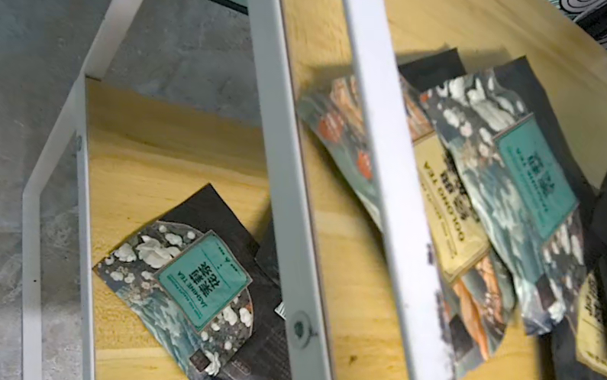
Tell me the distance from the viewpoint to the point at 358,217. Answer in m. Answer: 0.128 m
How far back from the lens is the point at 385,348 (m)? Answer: 0.118 m
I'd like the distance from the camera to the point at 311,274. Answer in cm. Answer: 11.4 cm
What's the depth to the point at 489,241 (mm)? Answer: 162 mm
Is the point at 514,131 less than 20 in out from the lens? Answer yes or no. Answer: yes
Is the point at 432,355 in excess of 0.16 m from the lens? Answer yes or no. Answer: no
